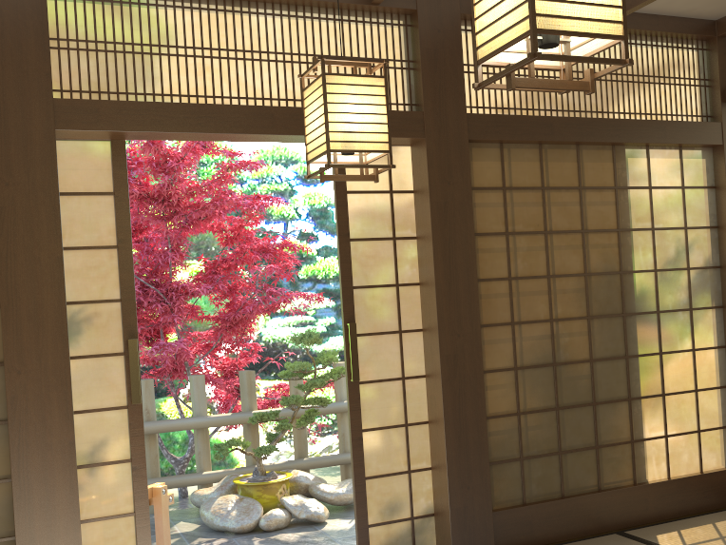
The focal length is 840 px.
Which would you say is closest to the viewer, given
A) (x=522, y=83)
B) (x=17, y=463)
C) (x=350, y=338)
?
(x=522, y=83)

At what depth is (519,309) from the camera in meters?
4.65

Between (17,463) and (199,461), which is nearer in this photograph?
(17,463)

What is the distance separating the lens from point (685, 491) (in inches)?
195

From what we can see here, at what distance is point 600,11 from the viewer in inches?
64.1

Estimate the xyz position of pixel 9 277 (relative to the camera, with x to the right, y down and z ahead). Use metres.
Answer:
(-1.49, 0.02, 3.64)

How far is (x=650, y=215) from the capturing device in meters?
5.02

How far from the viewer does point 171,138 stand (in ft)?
13.3

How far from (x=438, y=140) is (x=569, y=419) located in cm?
174

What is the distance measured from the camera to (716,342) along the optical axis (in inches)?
203

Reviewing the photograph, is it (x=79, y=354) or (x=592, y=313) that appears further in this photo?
(x=592, y=313)

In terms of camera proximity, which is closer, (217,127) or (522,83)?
(522,83)

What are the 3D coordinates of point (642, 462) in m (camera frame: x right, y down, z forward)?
(1.66, 1.13, 4.90)

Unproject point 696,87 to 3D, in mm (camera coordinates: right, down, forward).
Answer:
(2071, -1152, 5205)

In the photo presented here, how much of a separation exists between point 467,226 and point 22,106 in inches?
86.5

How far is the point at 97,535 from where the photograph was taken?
389 centimetres

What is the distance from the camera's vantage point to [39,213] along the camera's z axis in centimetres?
370

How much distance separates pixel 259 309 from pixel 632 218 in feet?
11.1

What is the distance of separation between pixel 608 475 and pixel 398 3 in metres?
2.87

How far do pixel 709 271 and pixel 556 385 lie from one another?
133 cm

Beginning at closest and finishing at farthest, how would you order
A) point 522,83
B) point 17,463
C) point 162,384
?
point 522,83 → point 17,463 → point 162,384

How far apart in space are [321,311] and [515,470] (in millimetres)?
6351

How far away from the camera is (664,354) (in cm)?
500
